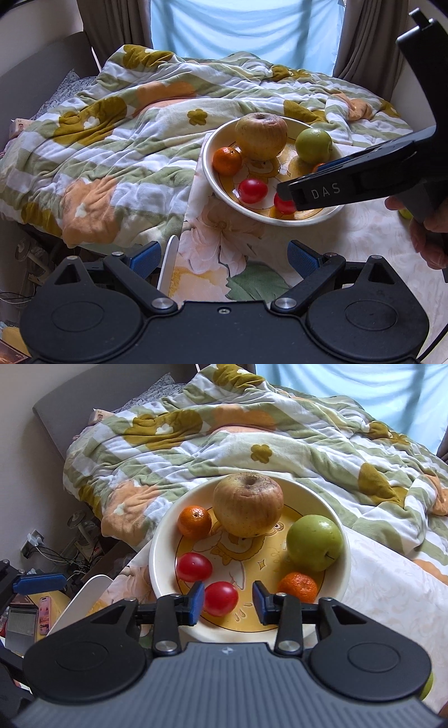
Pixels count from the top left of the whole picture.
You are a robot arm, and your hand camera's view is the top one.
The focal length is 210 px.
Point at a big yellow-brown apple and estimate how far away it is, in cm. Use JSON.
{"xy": [262, 136], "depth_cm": 24.2}
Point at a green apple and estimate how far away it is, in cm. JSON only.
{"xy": [314, 145], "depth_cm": 25.1}
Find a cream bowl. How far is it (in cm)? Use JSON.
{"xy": [206, 156], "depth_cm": 24.9}
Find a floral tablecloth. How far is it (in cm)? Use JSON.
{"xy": [224, 232], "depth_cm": 22.5}
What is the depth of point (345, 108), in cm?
67.1
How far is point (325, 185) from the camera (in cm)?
11.0
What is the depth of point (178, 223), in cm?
43.2
